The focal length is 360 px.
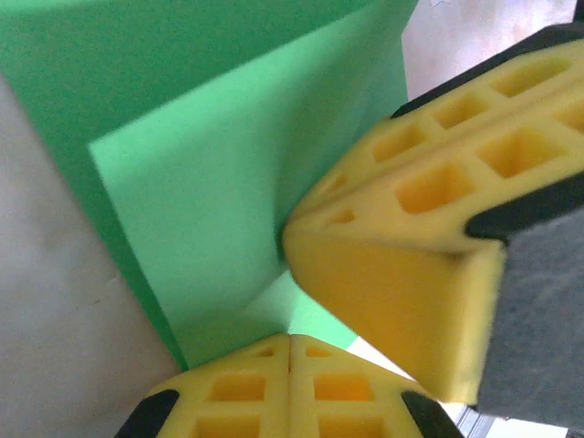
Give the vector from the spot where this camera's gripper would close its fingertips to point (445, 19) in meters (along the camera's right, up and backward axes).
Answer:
(0.054, 0.103, -0.028)

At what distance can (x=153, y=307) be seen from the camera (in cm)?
6.7

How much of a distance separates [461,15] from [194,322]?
13.7 cm

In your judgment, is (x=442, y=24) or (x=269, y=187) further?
(x=442, y=24)

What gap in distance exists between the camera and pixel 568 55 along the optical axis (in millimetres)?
59

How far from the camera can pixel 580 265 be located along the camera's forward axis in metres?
0.040

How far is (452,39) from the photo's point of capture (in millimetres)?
127

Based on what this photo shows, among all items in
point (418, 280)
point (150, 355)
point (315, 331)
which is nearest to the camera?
point (418, 280)

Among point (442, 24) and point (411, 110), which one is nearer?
point (411, 110)

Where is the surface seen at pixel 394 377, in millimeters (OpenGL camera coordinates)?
(21, -30, -69)

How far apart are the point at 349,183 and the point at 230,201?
2.3 centimetres

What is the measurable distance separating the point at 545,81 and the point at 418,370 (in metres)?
0.054

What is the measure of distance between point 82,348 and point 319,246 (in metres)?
0.044

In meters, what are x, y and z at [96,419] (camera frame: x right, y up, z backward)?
(-0.035, -0.036, -0.065)

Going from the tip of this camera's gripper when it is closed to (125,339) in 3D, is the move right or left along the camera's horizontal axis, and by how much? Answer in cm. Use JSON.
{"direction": "left", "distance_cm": 3.0}

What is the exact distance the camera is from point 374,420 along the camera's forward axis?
5.9 centimetres

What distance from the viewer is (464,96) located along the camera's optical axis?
0.068m

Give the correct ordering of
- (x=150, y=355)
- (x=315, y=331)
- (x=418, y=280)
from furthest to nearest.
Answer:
(x=315, y=331)
(x=150, y=355)
(x=418, y=280)

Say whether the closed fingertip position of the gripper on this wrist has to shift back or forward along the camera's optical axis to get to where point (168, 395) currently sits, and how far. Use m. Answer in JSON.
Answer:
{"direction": "back", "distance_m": 0.031}

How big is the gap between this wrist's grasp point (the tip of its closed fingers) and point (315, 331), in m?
0.010

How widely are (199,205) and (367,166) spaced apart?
0.108ft

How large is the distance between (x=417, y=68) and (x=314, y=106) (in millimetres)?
69

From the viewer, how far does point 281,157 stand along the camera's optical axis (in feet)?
0.210

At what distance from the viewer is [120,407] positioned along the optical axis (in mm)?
67

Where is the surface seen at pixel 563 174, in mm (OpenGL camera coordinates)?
(32, 5, -41)

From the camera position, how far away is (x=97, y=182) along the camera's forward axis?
5.6 cm
